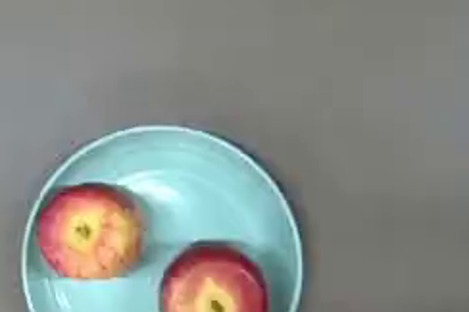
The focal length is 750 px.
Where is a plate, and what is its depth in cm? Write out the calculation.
Location: (197, 187)
Edge pixels: (22, 265), (302, 265)
Size in pixels = 302 - 22 = 280 px
Actual size ≈ 20.3 cm
Depth = focal length · actual size / size in pixels = 750 · 20.3 / 280 = 54.4 cm
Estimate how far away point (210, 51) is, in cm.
53.9
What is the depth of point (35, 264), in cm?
55.1
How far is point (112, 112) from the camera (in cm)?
55.1
